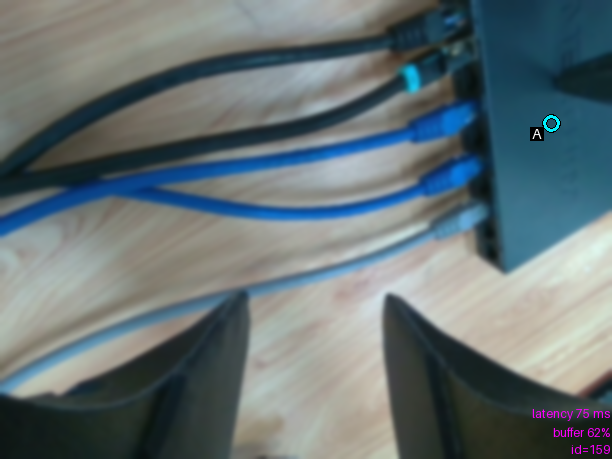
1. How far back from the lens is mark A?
About 224 mm.
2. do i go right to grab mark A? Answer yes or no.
yes
